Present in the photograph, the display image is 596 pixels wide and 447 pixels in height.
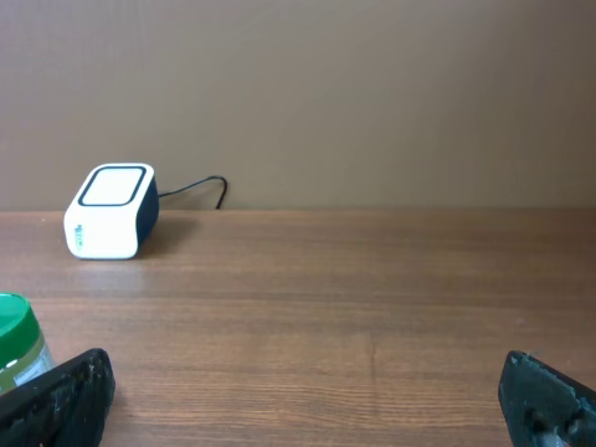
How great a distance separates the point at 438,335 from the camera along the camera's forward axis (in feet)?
1.234

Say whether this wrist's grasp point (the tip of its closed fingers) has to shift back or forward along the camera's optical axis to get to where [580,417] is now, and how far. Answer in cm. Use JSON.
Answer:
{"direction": "back", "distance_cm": 2.8}

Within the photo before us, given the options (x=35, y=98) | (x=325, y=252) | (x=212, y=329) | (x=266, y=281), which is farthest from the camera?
(x=35, y=98)

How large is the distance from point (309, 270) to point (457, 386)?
212 millimetres

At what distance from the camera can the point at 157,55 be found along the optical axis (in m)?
0.559

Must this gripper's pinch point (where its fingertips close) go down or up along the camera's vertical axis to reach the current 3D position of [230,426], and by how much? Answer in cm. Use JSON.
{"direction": "down", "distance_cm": 11.3}

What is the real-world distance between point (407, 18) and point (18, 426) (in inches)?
23.14

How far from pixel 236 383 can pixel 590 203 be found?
0.626 meters

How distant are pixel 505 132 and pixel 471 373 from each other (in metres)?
0.402

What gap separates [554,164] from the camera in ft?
1.998

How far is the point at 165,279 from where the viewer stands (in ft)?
1.539

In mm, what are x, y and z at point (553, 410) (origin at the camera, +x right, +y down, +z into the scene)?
(48, 35, 74)

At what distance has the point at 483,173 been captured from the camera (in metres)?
0.618

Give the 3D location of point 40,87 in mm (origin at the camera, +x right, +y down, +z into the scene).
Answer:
(-371, -196, 582)

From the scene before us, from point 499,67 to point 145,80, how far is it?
0.498 meters

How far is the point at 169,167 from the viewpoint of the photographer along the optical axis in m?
0.629

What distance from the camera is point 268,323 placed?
395 mm

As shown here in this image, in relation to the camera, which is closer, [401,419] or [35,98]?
[401,419]

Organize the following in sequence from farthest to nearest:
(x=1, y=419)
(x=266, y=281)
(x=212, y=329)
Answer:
(x=266, y=281) → (x=212, y=329) → (x=1, y=419)

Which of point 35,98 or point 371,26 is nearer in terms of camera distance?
point 371,26

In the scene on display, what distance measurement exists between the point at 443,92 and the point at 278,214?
0.300 meters

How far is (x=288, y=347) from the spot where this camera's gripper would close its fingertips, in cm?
28.2

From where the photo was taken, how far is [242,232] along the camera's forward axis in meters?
0.571

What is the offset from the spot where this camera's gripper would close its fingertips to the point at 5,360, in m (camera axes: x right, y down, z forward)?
(-0.193, 0.055, 0.170)

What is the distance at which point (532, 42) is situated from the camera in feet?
1.763

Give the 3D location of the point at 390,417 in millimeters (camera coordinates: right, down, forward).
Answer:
(69, 145, 297)
